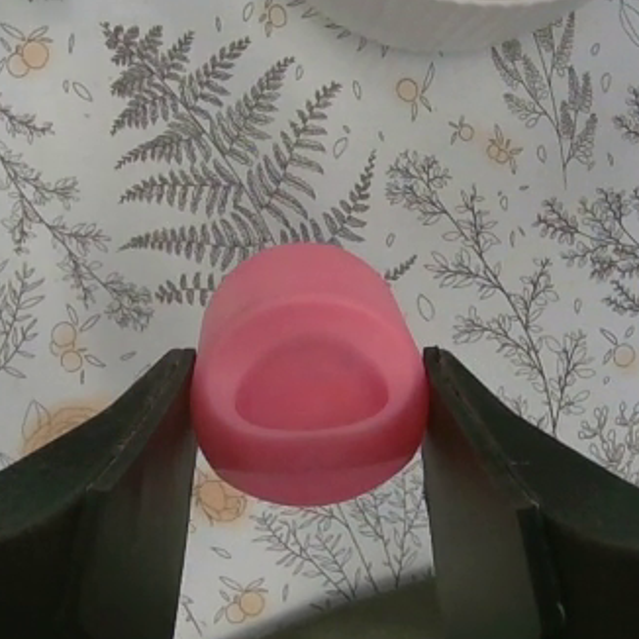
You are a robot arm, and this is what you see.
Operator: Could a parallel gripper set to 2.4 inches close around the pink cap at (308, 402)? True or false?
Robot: true
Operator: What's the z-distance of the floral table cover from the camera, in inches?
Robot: about 11.8 inches
